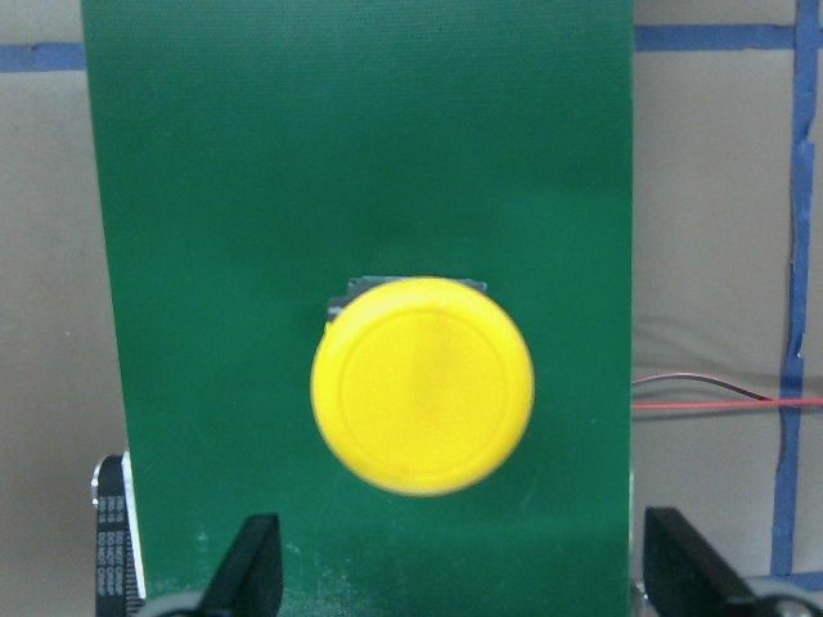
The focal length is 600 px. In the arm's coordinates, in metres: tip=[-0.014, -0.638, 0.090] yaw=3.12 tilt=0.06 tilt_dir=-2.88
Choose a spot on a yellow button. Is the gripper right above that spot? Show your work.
Yellow button: pixel (425, 375)
Going straight down, the gripper lands at: (448, 491)
Error right in the image ≈ -0.010 m
Error up in the image ≈ 0.045 m
Image right, in the arm's axes = (cos(yaw), sin(yaw)) = (cos(3.12), sin(3.12)) = (-1.000, 0.022)
Image up, in the arm's axes = (-sin(yaw), cos(yaw)) = (-0.022, -1.000)
Move = error right × image right + error up × image up = -0.010 × (-1.000, 0.022) + 0.045 × (-0.022, -1.000) = (0.009, -0.045) m
Goal = tip + move = (-0.014, -0.638) + (0.009, -0.045) = (-0.005, -0.683) m
Length of the move = √(0.009² + (-0.045)²) = 0.046 m
Lined up (within 0.02 m)? 0.046 ≥ 0.02, so no
